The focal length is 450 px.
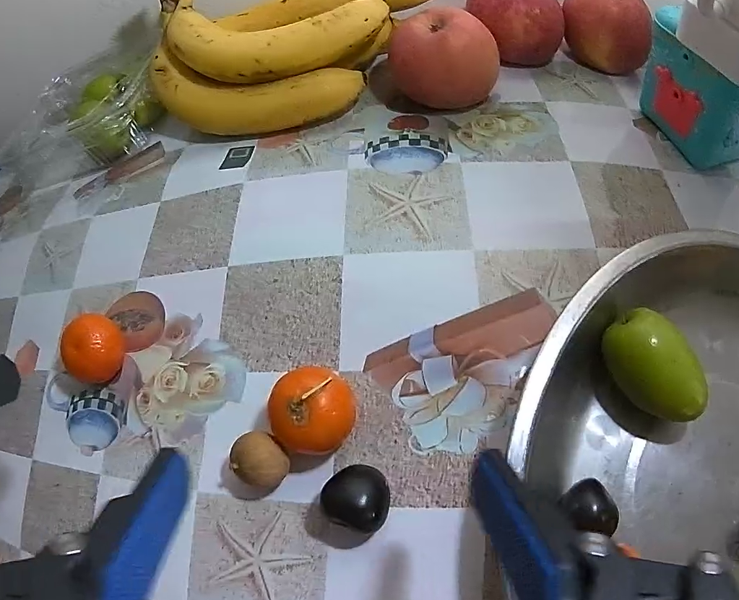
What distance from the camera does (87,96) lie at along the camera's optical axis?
1.147 ft

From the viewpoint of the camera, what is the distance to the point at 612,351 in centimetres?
16.4

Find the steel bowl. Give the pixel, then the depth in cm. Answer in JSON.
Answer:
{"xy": [560, 362], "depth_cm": 15.9}

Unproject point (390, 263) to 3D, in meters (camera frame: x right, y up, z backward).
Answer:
(0.011, 0.018, -0.224)

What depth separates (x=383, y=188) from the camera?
9.76 inches

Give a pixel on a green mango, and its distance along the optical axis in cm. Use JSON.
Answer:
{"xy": [654, 363], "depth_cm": 15.0}

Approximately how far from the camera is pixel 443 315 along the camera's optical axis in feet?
0.679

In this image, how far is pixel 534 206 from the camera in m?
0.228

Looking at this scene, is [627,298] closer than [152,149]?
Yes

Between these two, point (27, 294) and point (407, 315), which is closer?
point (407, 315)

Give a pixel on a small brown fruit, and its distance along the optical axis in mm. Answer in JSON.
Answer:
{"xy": [258, 457], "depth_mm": 168}

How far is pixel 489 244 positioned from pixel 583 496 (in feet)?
0.425

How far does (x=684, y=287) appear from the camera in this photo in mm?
177

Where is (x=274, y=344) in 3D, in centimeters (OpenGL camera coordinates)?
(-4.8, -2.2, -21.7)

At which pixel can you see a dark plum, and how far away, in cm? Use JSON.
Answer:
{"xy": [355, 499], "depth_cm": 15.6}

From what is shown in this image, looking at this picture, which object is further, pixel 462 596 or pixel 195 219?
pixel 195 219

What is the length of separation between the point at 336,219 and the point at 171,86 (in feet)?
0.585

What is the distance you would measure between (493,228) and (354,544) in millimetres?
168

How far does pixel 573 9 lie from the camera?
0.832 ft

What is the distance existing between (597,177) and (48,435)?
1.214 ft

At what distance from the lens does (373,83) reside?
1.007ft
